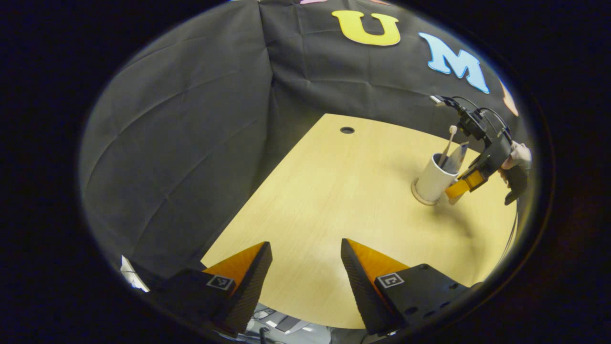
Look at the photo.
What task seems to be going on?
Handling a cup of slender items
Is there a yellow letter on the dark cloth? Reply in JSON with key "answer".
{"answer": "yes"}
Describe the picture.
A fisheye view shows a light wooden table with a white cup holding slender items, a second gripper beside it at the right, black and orange gripper fingers in front, and dark cloth with colourful letters behind.
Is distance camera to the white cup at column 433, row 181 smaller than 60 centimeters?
Yes.
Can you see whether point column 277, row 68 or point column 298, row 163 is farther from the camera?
Point column 277, row 68.
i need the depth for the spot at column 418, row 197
32.9 centimeters.
